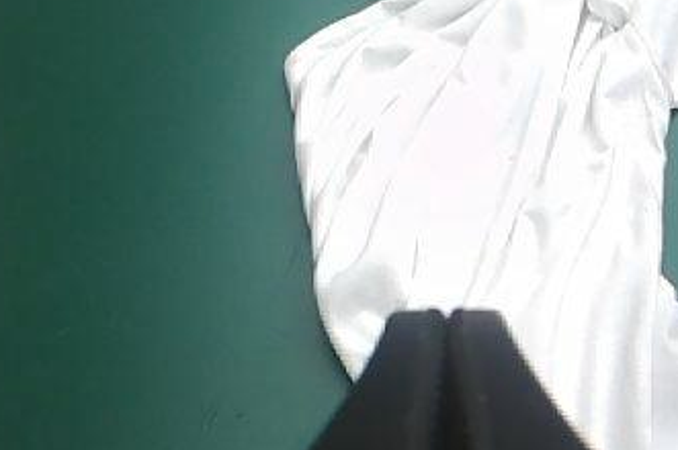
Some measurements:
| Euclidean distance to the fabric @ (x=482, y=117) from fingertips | 16.6 in. |
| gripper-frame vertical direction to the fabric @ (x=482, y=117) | Down. |
